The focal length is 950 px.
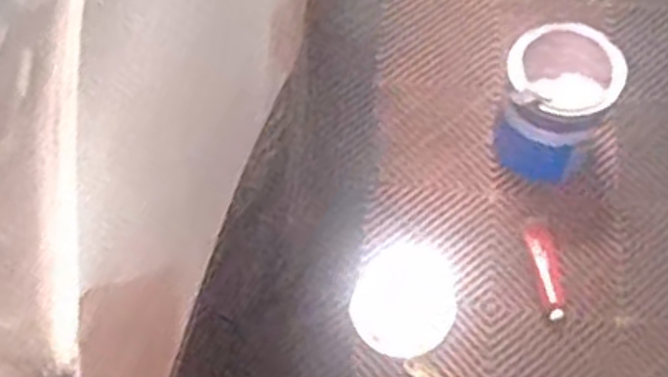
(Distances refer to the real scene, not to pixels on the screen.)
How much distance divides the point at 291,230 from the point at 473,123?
37.5 centimetres

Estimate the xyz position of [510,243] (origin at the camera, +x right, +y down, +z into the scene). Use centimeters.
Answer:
(28.2, 8.9, 152.8)

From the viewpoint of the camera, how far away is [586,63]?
1.485m

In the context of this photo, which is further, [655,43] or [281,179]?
[655,43]

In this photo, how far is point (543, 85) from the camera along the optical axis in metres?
1.511

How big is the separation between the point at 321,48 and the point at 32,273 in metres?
1.129

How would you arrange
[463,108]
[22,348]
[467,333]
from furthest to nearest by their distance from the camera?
[463,108]
[467,333]
[22,348]

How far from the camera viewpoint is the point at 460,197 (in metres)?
1.562

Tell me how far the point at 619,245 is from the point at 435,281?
0.306m

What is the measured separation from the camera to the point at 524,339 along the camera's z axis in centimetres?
144.8

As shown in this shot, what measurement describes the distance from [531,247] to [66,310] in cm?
106.9

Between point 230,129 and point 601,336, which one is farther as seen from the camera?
point 601,336

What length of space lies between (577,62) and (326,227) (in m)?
0.464

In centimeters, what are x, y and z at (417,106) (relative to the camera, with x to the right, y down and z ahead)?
(14.0, -13.7, 161.4)

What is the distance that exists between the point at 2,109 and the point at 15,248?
0.079m

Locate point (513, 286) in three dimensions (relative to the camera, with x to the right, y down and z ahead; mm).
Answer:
(280, 154, 1489)

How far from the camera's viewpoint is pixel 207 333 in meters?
1.376

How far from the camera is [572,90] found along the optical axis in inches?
59.06

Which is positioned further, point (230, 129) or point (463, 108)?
point (463, 108)

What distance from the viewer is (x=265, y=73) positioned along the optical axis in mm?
863

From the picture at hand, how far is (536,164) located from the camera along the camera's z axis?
1.581m

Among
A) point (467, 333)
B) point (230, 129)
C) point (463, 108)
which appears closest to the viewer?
point (230, 129)

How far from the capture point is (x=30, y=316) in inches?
21.70
